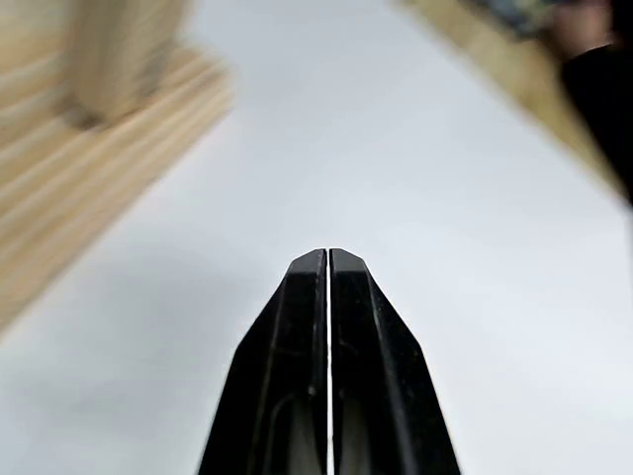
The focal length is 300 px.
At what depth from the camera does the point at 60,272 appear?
0.123 m

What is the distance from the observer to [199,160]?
0.168m

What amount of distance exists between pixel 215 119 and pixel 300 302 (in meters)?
0.161

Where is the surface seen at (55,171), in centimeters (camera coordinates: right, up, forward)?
(-11.7, 3.4, 13.2)

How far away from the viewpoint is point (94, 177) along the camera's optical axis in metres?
0.139

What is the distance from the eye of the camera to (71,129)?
0.140 m

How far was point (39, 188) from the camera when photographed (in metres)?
0.126

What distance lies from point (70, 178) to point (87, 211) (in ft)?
0.054

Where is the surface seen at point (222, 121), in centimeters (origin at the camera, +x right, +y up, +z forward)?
(-6.1, 7.9, 18.6)

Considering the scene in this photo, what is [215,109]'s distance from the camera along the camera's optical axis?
18.6 centimetres

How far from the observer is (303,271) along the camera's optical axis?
7.6 cm

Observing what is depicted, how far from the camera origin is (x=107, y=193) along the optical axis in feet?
0.461

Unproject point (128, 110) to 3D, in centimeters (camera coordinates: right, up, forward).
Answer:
(-9.8, 7.0, 15.2)

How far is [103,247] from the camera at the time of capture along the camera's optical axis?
0.133 m
